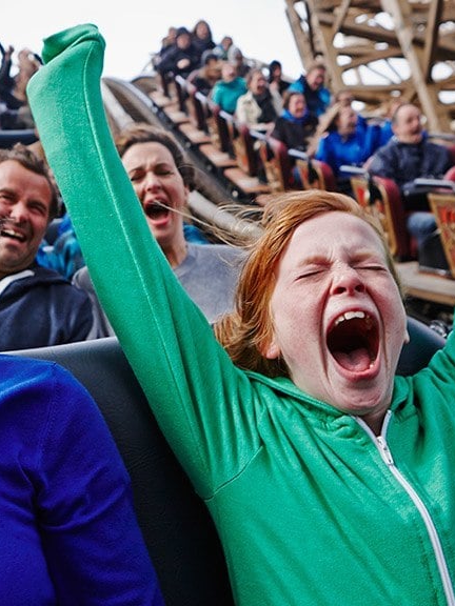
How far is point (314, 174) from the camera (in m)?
4.531
